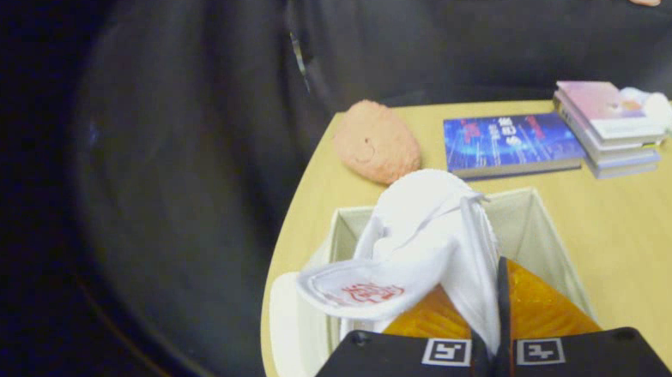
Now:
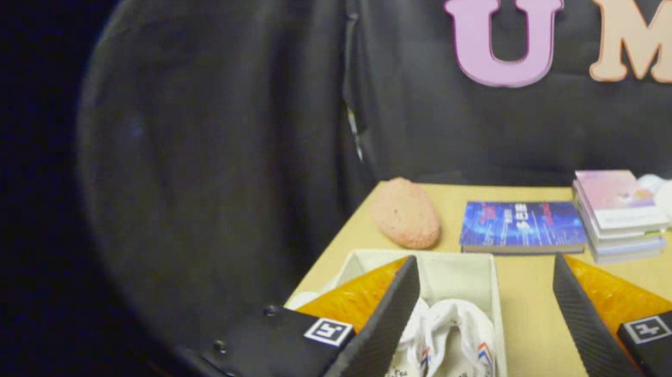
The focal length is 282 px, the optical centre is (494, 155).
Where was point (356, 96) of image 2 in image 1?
[301, 26]
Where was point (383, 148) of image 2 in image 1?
[334, 75]
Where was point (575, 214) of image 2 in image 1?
[564, 126]
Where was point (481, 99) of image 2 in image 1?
[445, 12]
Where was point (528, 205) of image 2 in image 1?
[512, 118]
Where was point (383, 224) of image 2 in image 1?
[351, 159]
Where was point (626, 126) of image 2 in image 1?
[599, 42]
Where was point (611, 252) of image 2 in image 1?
[612, 165]
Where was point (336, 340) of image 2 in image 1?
on the gripper
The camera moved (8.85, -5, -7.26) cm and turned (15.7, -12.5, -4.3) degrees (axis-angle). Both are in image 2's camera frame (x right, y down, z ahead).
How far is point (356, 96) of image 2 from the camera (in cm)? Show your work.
Match in image 1: (301, 26)
Lens distortion: too large to triangulate
Estimated depth: about 81.5 cm
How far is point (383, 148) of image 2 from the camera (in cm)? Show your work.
Match in image 1: (334, 75)
Lens distortion: too large to triangulate
Estimated depth: about 88.4 cm
